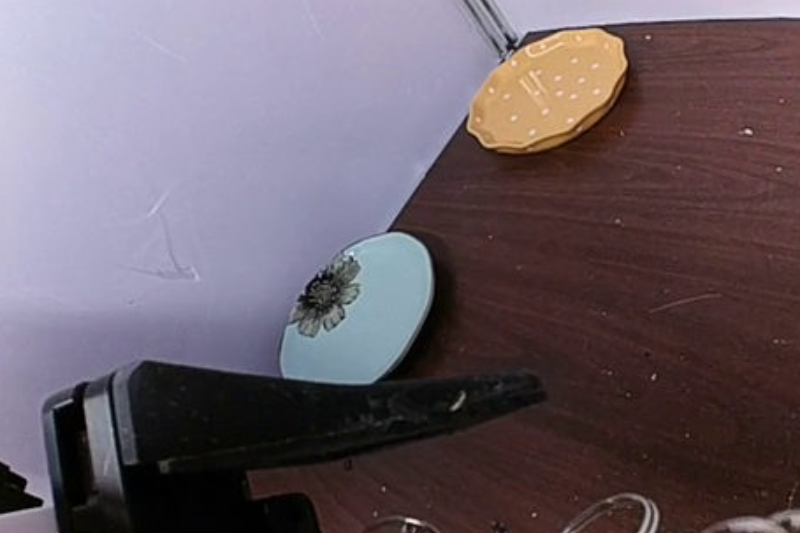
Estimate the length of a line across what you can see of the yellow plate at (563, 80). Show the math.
True span ≈ 18.9 cm
Edges: (471, 131), (624, 55)
Apparent span = sqrt((624 - 471)^2 + (131 - 55)^2) = 171 px
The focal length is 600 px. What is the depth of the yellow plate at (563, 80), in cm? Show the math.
Depth = focal length * true span / apparent span = 600 * 18.9 / 171 = 66.3 cm
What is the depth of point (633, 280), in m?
0.457
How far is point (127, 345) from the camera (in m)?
0.539
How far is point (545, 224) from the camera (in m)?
0.543
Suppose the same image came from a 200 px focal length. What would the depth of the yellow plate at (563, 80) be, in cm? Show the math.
Depth = focal length * true span / apparent span = 200 * 18.9 / 171 = 22.1 cm
